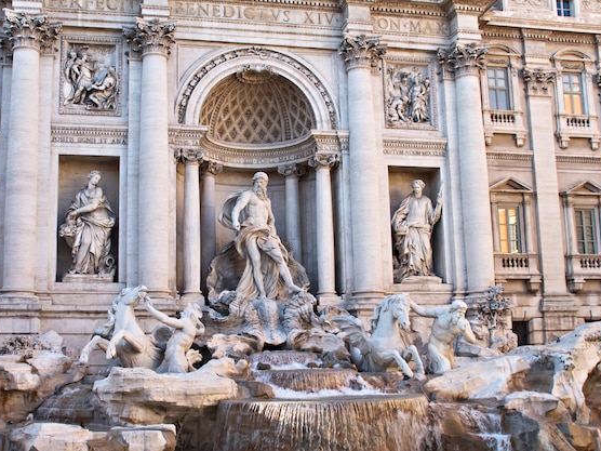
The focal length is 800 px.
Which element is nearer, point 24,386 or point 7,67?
point 24,386

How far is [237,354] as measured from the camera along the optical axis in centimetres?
1895

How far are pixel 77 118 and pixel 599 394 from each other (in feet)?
49.6

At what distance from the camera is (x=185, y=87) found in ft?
73.4

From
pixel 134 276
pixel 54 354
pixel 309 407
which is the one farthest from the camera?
pixel 134 276

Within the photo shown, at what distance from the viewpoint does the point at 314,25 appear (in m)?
23.7

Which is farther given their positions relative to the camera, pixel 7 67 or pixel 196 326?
pixel 7 67

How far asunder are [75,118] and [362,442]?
1240 centimetres

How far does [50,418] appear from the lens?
1565 cm

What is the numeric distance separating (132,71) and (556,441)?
14.5 m

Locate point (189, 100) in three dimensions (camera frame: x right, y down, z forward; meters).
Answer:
(-3.10, -3.51, 22.37)

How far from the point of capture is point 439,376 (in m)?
16.8

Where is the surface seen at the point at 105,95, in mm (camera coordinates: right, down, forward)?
(-5387, -3581, 22007)

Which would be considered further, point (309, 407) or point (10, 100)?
point (10, 100)

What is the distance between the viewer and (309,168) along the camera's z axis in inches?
957

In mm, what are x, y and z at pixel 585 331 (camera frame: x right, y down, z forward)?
(6538, 2432, 18450)

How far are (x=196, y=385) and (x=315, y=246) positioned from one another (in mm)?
9751

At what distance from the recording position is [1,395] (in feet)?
52.8

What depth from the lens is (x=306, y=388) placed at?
16425mm

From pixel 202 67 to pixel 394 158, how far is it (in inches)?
243

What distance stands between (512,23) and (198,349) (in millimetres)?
14853

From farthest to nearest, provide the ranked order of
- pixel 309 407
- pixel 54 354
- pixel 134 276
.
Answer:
pixel 134 276 > pixel 54 354 > pixel 309 407

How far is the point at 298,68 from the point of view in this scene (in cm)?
2345
